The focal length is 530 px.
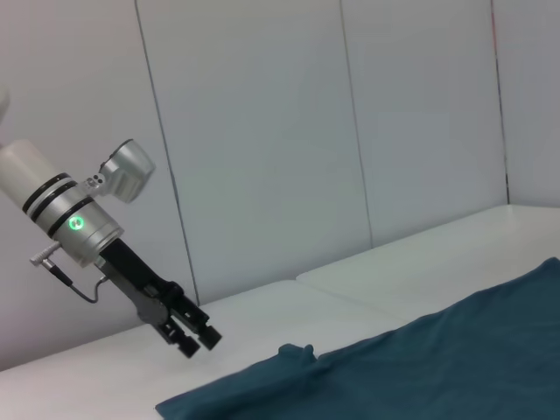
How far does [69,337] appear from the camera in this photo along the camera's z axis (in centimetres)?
84.4

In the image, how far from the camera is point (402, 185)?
109.2cm

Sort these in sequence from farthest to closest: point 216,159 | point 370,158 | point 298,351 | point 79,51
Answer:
point 370,158
point 216,159
point 79,51
point 298,351

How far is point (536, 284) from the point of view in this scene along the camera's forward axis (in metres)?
0.749

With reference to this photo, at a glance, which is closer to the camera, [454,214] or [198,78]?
[198,78]

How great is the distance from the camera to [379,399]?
53.9 centimetres

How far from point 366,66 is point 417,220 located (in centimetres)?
34.0

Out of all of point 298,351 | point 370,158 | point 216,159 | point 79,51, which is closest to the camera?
point 298,351

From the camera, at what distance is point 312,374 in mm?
605

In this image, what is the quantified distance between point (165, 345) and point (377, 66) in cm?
63.3

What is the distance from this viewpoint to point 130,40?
0.825m

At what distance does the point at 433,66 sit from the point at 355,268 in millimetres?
440

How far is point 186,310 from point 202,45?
45.9cm

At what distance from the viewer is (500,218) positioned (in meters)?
1.135

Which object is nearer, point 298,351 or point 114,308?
point 298,351

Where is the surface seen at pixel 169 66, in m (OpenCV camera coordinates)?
(-0.186, -0.234, 0.855)

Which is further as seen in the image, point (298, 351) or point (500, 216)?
point (500, 216)

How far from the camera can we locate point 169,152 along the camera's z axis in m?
0.878

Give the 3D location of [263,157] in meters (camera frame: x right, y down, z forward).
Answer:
(-0.039, -0.098, 0.951)

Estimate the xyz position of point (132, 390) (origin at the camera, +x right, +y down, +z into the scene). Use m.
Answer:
(-0.186, 0.217, 0.651)

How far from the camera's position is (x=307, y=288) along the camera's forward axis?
911mm

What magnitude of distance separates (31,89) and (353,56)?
0.550m
